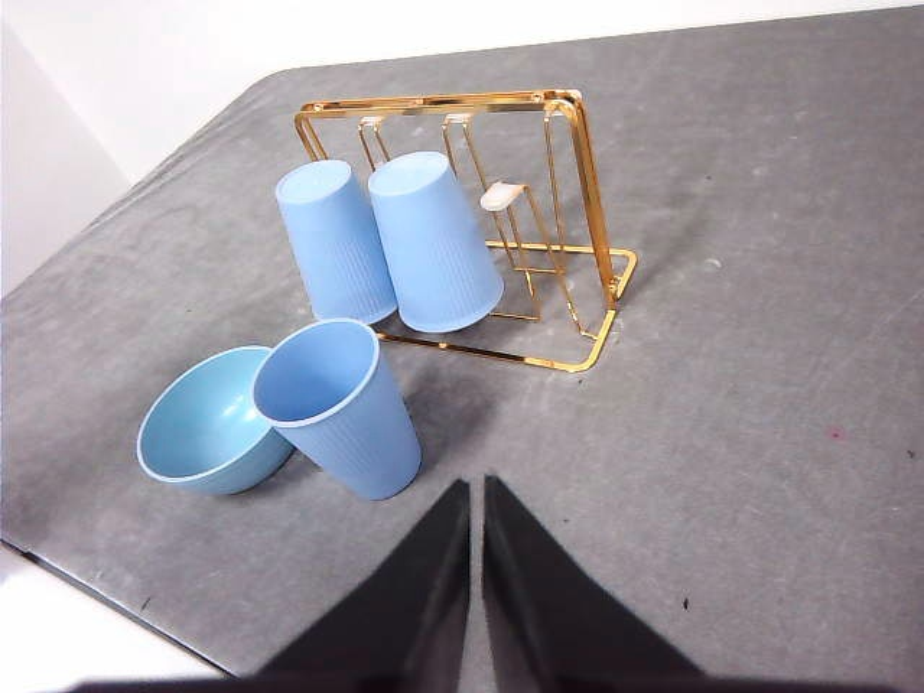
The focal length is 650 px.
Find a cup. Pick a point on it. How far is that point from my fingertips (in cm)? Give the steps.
Where the fingertips would meet: at (478, 500), depth ≈ 12.3 cm
Cup: at (340, 409), depth ≈ 35.6 cm
Ahead = object depth - fingertip depth = 35.6 - 12.3 = 23.3 cm
Right of the fingertips ≈ -7.4 cm
Down from the fingertips ≈ 0.6 cm
Straight-line distance = √(ahead² + right² + down²) = √(23.3² + (-7.4)² + 0.6²) = 24.5 cm
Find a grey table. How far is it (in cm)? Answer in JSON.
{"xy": [751, 391], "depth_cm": 40.8}
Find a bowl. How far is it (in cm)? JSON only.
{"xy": [210, 422], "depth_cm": 51.3}
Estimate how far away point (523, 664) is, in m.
0.083
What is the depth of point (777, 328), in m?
0.434
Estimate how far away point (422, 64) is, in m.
0.929
